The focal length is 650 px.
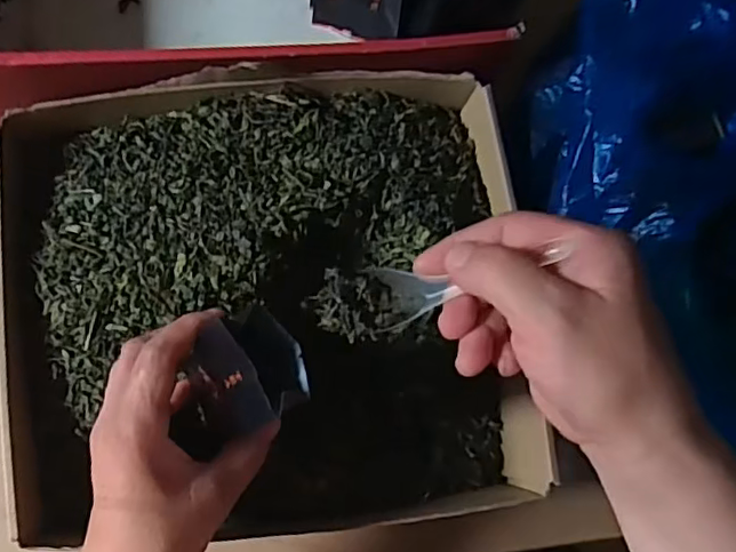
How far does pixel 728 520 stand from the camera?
10.80 inches

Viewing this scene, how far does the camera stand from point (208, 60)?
41.7 cm

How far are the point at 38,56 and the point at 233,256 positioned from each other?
176mm

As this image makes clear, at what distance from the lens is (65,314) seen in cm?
38.2

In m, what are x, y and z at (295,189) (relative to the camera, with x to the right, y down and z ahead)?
(-0.049, -0.055, 0.421)

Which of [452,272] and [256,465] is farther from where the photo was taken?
[256,465]

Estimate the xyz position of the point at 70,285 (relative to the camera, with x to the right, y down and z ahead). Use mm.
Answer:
(-186, 5, 383)

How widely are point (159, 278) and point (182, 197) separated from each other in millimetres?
55

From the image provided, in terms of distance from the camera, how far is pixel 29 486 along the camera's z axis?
0.356m

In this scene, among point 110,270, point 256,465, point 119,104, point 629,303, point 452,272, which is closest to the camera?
point 629,303

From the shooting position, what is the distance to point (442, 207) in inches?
17.26

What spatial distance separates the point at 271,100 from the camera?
0.439 meters

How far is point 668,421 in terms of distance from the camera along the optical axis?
0.892 feet

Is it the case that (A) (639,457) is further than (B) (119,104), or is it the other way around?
(B) (119,104)

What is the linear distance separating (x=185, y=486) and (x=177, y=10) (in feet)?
1.294

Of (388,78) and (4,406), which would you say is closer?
(4,406)

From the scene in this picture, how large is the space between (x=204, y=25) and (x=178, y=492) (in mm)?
386

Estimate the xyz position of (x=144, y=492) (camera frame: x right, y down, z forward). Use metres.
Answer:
(-0.106, 0.102, 0.291)

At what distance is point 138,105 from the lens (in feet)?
1.417

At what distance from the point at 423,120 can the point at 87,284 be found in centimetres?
25.0

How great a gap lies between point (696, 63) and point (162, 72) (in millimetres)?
339

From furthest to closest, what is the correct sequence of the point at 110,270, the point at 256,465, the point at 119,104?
the point at 119,104 > the point at 110,270 > the point at 256,465

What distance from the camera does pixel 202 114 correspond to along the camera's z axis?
43.2 centimetres
